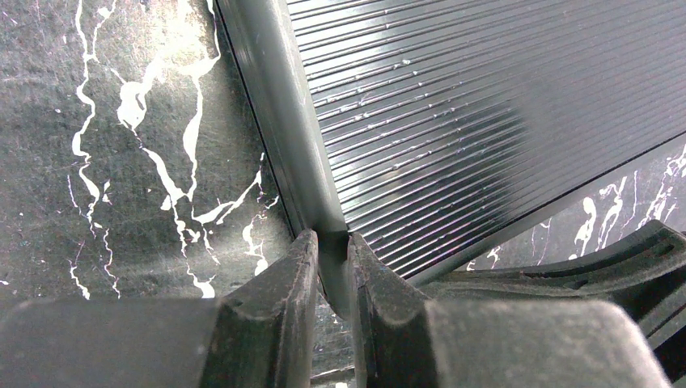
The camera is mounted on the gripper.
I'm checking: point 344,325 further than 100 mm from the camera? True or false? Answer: true
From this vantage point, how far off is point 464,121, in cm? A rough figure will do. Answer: about 17 cm
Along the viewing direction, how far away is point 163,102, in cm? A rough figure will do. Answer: about 16 cm
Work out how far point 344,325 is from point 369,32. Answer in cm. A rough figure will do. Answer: about 19 cm
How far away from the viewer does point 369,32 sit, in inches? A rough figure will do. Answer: about 6 in
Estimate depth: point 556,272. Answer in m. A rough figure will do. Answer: about 0.17 m
